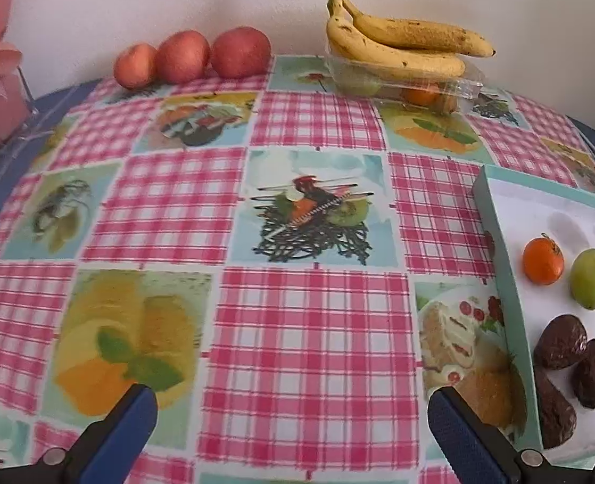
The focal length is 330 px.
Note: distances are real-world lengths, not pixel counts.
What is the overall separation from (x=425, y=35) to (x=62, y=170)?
42.7 centimetres

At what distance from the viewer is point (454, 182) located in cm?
26.1

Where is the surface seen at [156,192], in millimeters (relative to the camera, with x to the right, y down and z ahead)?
(-117, -44, 255)

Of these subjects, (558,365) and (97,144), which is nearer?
(558,365)

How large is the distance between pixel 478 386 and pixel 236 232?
0.191 metres

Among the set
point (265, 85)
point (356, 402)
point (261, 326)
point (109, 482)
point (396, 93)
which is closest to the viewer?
point (109, 482)

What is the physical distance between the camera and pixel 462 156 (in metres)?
0.279

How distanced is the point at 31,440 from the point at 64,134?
358 millimetres

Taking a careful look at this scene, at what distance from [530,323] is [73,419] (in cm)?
31.0

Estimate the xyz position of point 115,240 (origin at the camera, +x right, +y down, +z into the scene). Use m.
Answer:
(-0.141, -0.005, 0.226)

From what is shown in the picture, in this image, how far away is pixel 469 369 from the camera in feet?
0.554

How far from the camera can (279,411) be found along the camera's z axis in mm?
157

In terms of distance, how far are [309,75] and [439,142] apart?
0.637 feet

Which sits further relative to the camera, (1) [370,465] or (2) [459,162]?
(2) [459,162]

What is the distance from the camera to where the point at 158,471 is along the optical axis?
0.131m

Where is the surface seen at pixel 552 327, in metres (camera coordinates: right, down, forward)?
(0.167, 0.048, 0.159)

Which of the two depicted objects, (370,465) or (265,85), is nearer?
(370,465)

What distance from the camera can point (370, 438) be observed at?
0.482ft

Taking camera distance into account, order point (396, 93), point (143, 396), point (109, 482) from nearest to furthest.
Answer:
point (109, 482) < point (143, 396) < point (396, 93)

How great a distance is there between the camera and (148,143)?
0.294 m

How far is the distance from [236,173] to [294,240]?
0.274 feet

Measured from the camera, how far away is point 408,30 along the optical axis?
300 mm

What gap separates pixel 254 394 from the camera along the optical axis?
16.2cm
